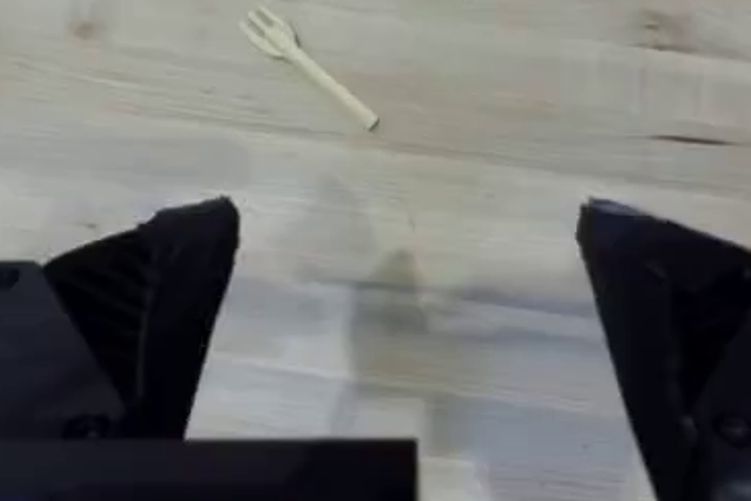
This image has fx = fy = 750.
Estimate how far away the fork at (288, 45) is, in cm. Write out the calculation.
Real size ≈ 9.5 cm
Edges: (248, 16), (362, 101)
Size in the image = sqrt((362 - 248)^2 + (101 - 16)^2) = 142 px
Distance = focal length * real size / size in the image = 750 * 9.5 / 142 = 50.2 cm
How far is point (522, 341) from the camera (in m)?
0.470
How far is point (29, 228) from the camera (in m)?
0.477
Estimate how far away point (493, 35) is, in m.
0.500
